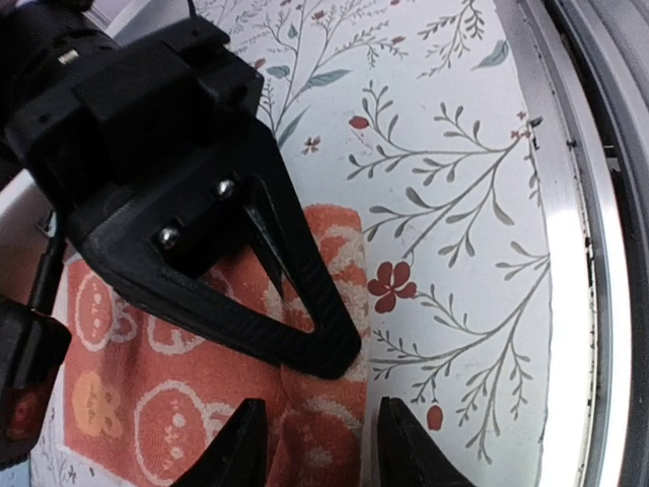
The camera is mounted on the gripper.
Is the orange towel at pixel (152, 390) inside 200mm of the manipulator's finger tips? Yes.
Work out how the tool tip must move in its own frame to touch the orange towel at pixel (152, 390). 77mm left, 33mm down, 29mm forward.
